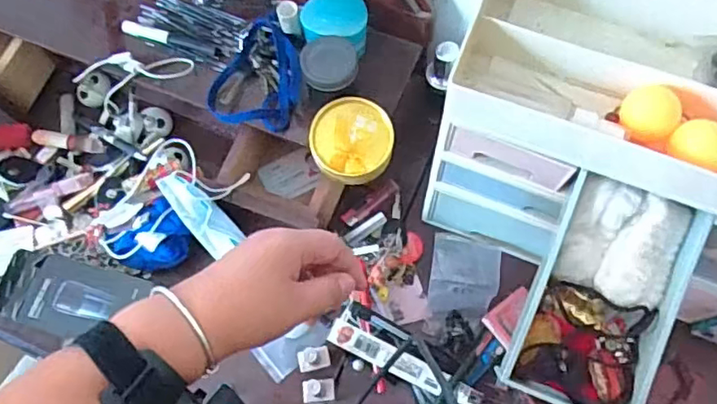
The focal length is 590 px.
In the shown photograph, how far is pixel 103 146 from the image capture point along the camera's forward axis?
72.1 cm

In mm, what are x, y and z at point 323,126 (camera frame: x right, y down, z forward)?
(-35, -76, 598)

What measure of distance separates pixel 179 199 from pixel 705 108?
18.86 inches

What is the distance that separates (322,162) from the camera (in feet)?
1.927

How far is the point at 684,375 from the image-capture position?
517mm

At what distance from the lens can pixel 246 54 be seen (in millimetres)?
641

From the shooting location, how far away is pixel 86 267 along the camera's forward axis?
653 millimetres

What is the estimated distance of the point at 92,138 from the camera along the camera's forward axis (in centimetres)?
72.5

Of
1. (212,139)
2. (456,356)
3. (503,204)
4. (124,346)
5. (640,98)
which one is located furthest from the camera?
(212,139)

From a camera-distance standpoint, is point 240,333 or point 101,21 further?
point 101,21

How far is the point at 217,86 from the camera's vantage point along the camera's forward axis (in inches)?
24.91

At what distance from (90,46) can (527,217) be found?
0.535 meters

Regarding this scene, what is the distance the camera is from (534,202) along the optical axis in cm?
55.0

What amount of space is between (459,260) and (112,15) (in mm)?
488

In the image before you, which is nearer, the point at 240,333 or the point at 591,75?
the point at 240,333

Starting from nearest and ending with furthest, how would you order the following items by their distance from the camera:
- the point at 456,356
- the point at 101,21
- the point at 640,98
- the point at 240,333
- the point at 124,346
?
the point at 124,346, the point at 240,333, the point at 640,98, the point at 456,356, the point at 101,21

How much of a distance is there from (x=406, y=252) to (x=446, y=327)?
0.094 meters

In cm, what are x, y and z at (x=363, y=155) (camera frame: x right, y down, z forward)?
(0.5, -4.6, 58.5)

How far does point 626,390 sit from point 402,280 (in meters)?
0.277

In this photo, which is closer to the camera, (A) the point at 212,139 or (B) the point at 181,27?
(B) the point at 181,27

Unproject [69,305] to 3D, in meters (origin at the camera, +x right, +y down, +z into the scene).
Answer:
(-0.308, 0.111, 0.631)

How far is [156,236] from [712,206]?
1.746 ft

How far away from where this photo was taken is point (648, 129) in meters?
0.413
